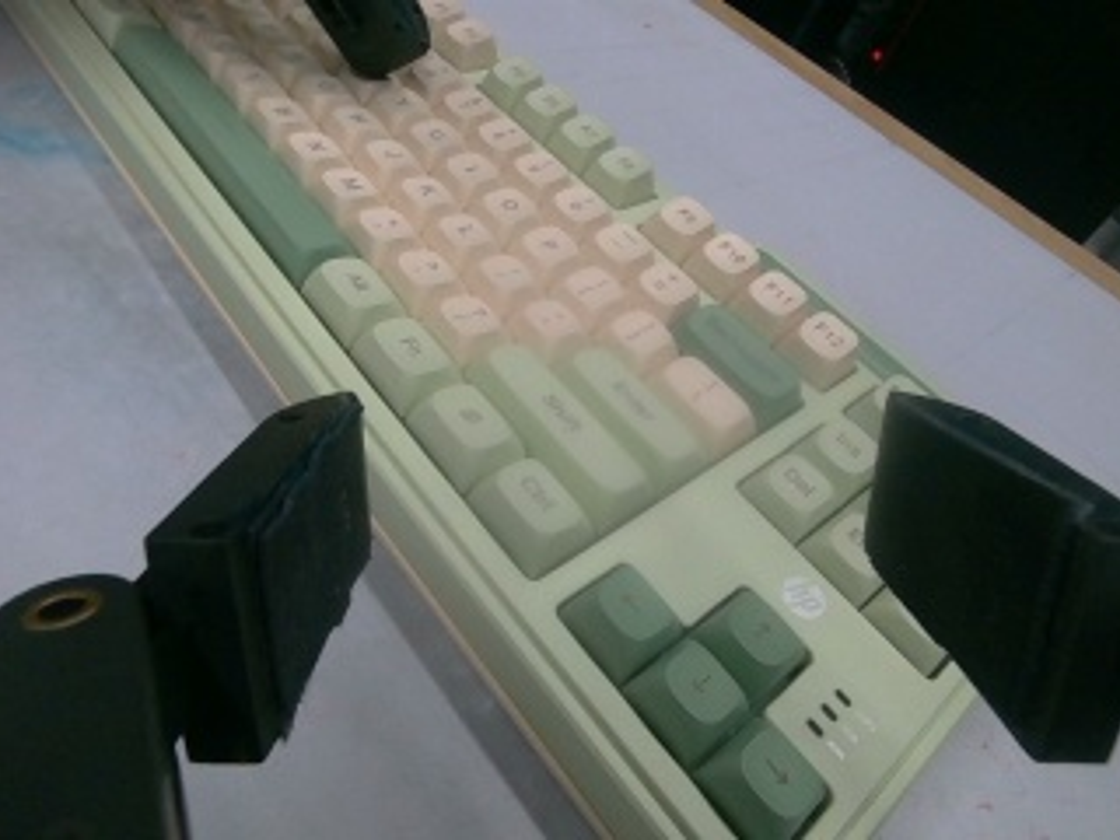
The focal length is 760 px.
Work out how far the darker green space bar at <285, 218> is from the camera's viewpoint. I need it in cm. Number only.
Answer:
19.1
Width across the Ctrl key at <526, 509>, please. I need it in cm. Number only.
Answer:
1.7
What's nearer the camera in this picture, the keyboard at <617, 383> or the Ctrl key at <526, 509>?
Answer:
Ctrl key
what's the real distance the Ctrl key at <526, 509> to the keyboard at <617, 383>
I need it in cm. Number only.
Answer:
4.5
